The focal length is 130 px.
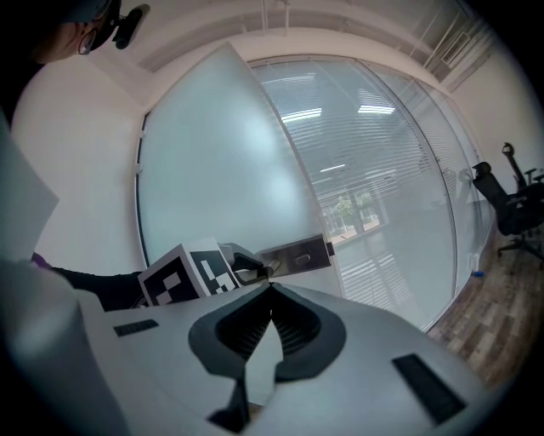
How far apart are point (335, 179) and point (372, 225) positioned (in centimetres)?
27.6

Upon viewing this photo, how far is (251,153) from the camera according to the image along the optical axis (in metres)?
0.564

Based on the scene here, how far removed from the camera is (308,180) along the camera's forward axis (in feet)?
1.739

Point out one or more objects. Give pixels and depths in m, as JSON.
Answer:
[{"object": "door", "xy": [222, 180], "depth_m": 0.561}]

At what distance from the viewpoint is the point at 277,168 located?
1.801 feet

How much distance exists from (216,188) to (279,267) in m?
0.465

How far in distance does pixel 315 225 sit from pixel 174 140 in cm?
93.5

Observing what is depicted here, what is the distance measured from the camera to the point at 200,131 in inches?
23.33

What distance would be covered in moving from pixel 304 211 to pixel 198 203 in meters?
0.489

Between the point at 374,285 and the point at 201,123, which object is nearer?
the point at 374,285

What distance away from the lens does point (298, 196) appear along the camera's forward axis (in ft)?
1.750

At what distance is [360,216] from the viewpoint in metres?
0.508

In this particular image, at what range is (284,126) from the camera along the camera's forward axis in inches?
21.67

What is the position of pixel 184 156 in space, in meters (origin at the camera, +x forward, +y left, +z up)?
(0.586, 0.475, 0.350)

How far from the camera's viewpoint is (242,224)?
1.782 feet

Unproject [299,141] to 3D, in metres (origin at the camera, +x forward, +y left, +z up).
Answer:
(0.544, -0.134, 0.368)
